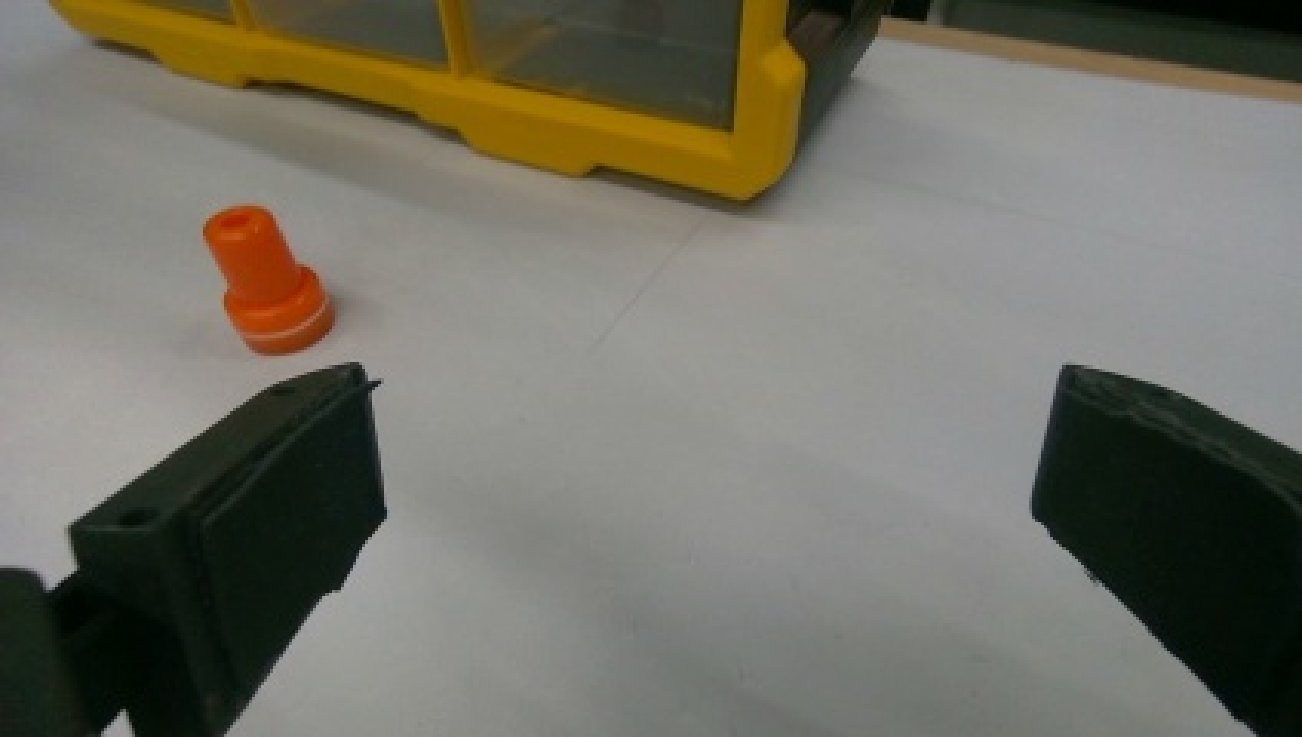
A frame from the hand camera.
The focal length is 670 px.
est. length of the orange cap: 1.6 inches
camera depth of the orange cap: 7.2 inches
